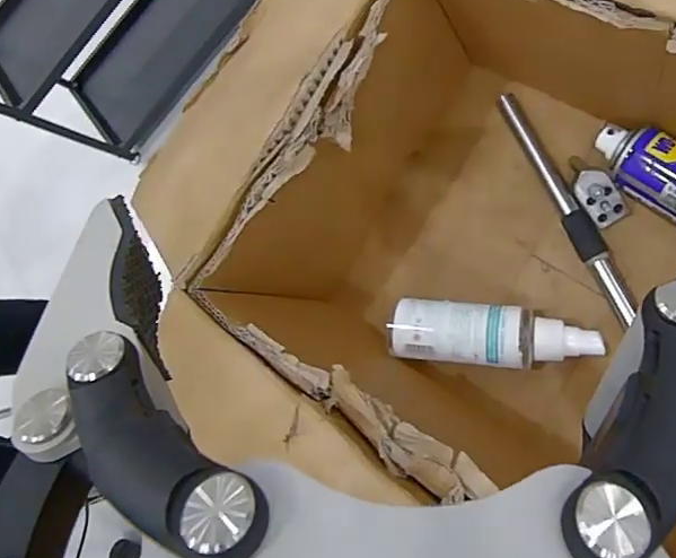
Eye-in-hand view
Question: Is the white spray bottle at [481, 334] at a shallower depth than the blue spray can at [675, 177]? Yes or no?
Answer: No

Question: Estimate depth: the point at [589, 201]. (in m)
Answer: 0.343 meters

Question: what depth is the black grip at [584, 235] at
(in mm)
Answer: 337 millimeters

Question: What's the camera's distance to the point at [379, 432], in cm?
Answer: 25.8 centimeters

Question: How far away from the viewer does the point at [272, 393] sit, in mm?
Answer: 276 millimeters

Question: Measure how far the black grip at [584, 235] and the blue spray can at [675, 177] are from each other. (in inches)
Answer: 2.7 inches

